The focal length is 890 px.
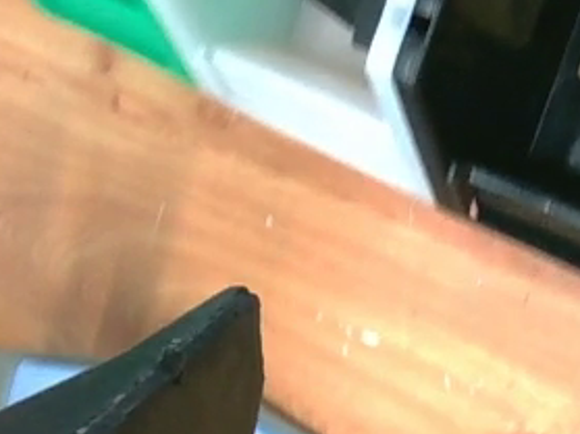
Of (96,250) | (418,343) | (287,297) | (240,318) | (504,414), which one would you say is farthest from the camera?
(96,250)

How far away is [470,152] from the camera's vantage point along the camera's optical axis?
276mm

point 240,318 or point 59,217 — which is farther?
point 59,217

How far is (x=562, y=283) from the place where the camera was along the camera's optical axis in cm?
29.7

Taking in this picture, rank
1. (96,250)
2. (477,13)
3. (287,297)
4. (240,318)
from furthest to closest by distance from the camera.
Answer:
1. (96,250)
2. (287,297)
3. (477,13)
4. (240,318)

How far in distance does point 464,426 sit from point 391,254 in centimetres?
7.1

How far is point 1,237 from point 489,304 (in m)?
0.30

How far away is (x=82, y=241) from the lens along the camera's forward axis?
1.553 ft

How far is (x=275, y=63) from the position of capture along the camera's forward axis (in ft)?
1.10

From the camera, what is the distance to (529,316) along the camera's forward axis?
30.6 cm

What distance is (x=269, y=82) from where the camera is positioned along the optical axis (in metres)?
0.33

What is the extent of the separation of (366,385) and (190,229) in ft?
0.38

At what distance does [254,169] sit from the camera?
0.40m

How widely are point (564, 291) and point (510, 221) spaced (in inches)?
1.90

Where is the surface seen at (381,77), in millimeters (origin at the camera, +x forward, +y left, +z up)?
(251, -27, 39)

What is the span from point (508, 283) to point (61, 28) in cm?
28.7

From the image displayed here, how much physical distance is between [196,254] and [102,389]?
309mm

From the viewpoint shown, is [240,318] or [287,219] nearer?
[240,318]

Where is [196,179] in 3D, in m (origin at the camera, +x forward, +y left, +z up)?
(0.419, 0.039, 0.017)

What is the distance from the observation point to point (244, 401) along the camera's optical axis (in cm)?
13.7

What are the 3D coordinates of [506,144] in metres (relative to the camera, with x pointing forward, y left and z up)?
(0.288, -0.072, 0.024)

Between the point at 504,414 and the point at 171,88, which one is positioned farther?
the point at 171,88

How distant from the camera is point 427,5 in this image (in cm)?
24.1
